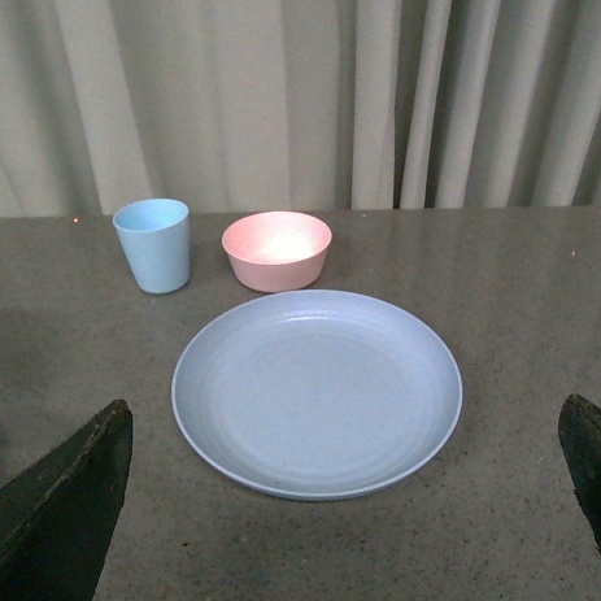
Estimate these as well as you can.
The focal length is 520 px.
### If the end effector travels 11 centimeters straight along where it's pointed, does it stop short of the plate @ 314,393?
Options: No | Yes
Yes

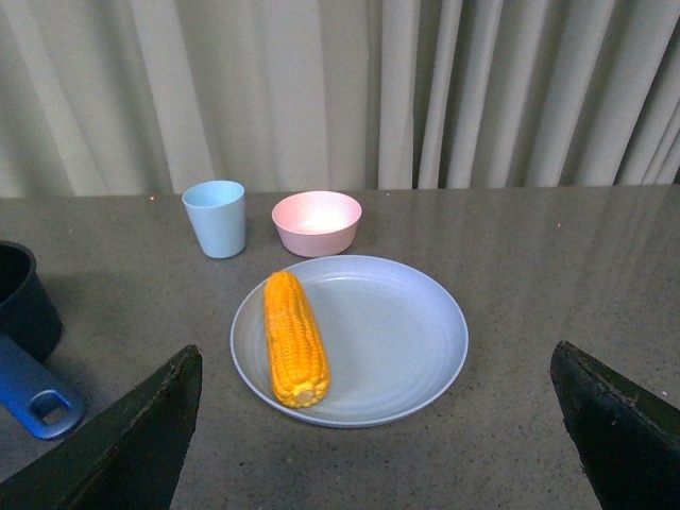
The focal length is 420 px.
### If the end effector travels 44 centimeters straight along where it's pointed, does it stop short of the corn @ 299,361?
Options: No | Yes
No

